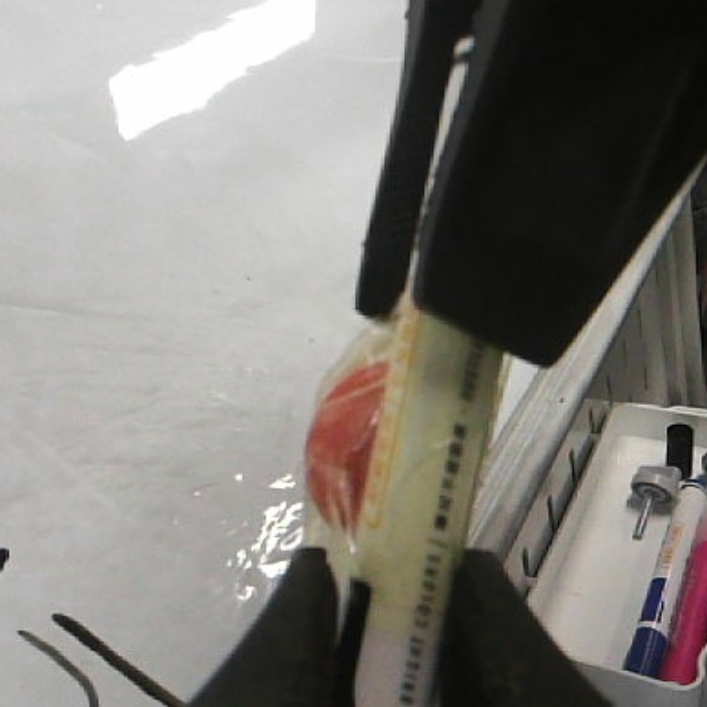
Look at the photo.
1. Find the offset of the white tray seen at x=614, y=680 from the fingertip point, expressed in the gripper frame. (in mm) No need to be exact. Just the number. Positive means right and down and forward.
[101, 203, 229]
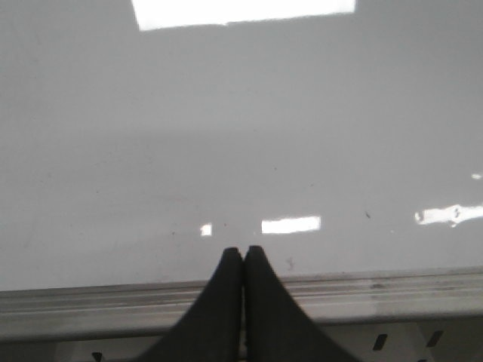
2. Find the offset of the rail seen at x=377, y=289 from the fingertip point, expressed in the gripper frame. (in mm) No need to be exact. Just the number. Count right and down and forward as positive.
[57, 32, 32]
